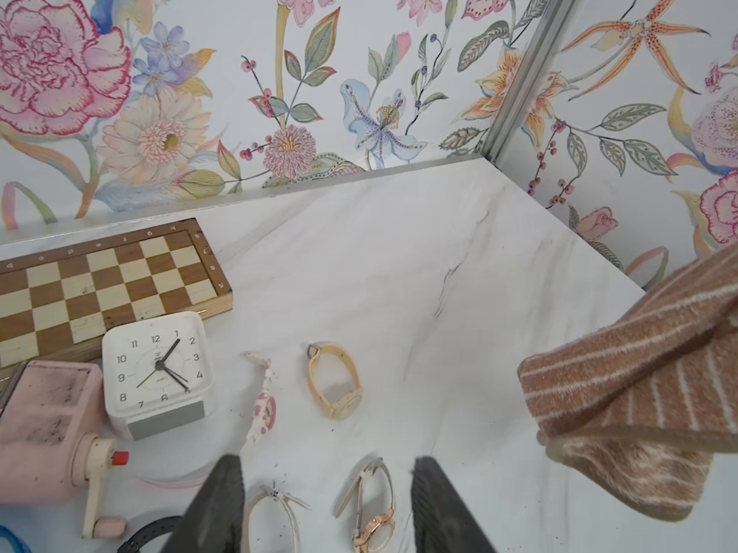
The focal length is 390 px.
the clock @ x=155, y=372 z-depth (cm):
32.4
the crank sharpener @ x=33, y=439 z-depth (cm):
25.6
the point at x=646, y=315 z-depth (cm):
21.8
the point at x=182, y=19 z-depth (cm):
41.4
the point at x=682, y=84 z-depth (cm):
59.4
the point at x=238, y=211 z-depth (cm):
52.9
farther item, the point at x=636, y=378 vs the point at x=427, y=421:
point at x=427, y=421
